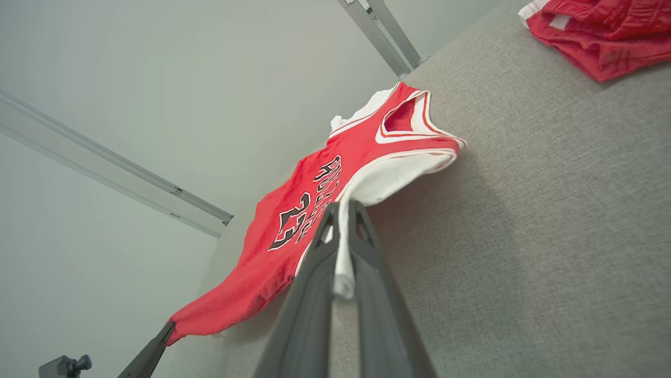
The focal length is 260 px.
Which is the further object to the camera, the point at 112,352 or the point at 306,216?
the point at 112,352

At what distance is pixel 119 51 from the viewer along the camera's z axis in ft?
2.388

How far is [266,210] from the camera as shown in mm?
493

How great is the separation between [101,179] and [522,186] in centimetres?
122.1

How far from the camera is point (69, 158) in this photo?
2.845 feet

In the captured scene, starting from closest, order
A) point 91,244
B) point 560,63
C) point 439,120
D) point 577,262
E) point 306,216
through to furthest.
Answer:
point 577,262, point 560,63, point 439,120, point 306,216, point 91,244

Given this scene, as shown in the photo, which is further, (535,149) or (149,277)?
(149,277)

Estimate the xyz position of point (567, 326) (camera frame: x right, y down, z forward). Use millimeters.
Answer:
(134, 79, 142)

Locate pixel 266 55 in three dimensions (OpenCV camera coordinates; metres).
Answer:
(-0.188, -0.372, 0.719)

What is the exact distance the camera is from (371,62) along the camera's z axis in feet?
2.348

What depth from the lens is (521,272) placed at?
0.555 feet

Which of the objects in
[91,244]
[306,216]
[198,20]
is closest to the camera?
[306,216]

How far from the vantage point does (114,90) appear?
2.675ft

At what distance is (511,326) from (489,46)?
0.310 metres

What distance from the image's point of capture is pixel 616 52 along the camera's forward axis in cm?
16.7

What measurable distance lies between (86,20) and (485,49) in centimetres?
98.3

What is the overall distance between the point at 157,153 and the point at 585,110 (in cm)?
119.7

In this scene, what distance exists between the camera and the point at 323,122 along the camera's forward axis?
859 mm

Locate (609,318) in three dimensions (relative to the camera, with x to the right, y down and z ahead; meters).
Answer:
(0.149, 0.071, 0.131)

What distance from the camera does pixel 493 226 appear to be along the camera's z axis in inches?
7.67

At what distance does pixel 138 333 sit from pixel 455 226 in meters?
0.985

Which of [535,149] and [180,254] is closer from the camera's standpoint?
[535,149]

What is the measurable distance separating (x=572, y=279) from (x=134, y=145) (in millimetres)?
1251
